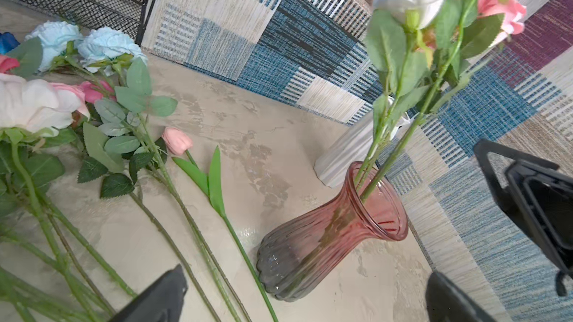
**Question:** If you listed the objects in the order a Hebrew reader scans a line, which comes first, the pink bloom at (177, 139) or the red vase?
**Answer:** the red vase

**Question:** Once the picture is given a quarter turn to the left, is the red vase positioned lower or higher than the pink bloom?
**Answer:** higher

